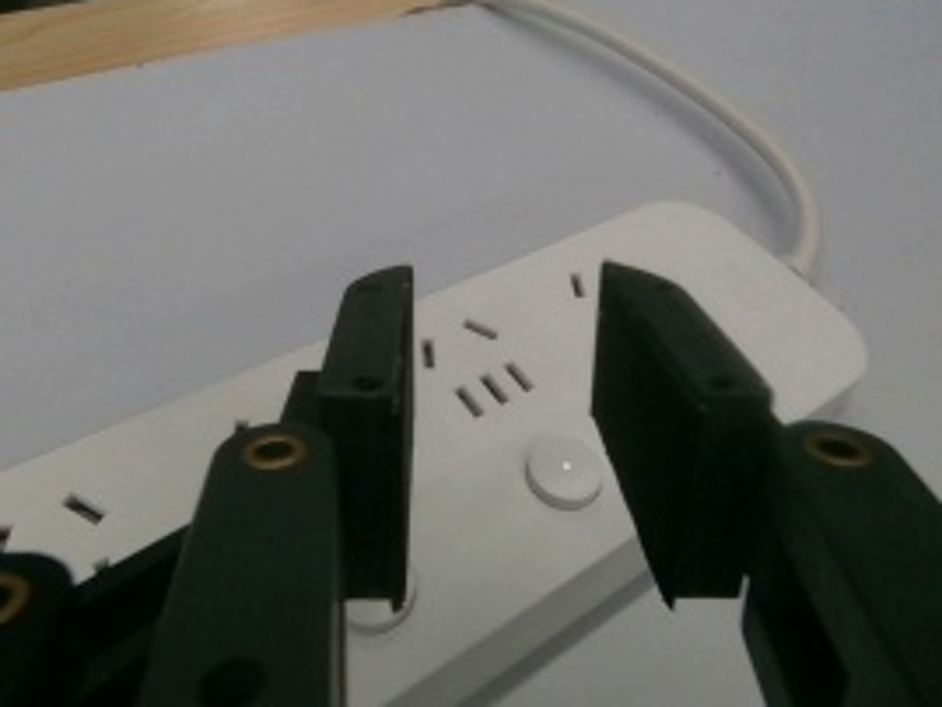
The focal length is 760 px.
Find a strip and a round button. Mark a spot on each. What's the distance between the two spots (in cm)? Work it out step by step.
Strip: pixel (751, 309), depth ≈ 17.8 cm
Round button: pixel (562, 474), depth ≈ 14.1 cm
Gap across the image ≈ 5.9 cm
Depth gap = 17.8 - 14.1 = 3.7 cm
Distance = √(gap across the image² + depth gap²) = √(5.9² + 3.7²) = 7.0 cm
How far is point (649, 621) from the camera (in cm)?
15.7
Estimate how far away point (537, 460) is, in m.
0.143
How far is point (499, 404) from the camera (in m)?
0.153
